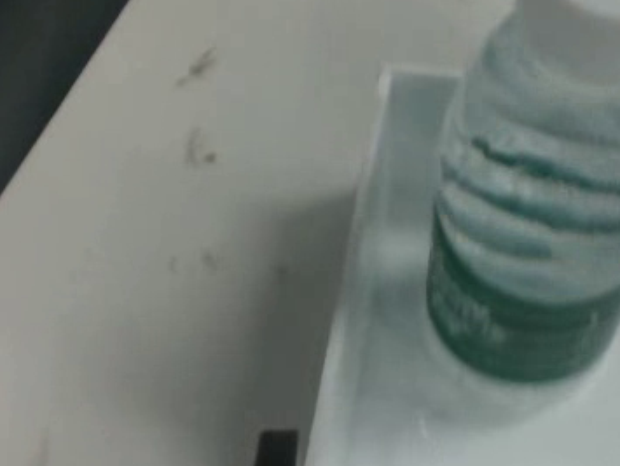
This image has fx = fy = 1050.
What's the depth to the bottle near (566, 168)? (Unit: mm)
252 mm
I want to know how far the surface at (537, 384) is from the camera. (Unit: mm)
328 mm
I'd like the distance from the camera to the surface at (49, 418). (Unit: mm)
363 mm
